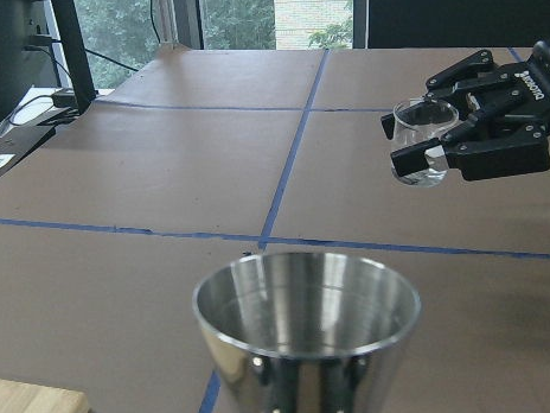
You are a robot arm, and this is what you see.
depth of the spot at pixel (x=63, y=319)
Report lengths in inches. 19.8 in.
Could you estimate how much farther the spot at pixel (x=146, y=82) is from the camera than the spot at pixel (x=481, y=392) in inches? 27.7 in.
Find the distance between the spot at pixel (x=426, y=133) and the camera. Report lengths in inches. 15.5 in.
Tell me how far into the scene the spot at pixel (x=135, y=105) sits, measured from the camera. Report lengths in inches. 39.3 in.
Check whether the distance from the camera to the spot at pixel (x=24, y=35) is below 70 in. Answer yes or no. Yes.
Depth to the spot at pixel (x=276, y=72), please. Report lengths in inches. 44.6 in.
